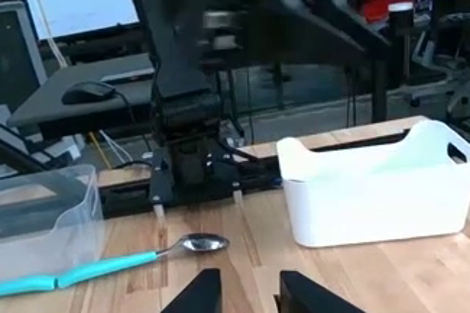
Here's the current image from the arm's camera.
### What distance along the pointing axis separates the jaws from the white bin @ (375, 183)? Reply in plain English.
The along-axis distance from the fingertips to the white bin @ (375, 183) works out to 34.0 centimeters.

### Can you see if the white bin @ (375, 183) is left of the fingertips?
Nope.

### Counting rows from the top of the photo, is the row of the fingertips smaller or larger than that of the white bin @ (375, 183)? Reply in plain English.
The row number is larger for the fingertips.

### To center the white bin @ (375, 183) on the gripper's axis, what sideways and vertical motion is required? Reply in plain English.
To center the white bin @ (375, 183) on the tool axis, the gripper moves 14.8 centimeters right and 8.5 centimeters down.

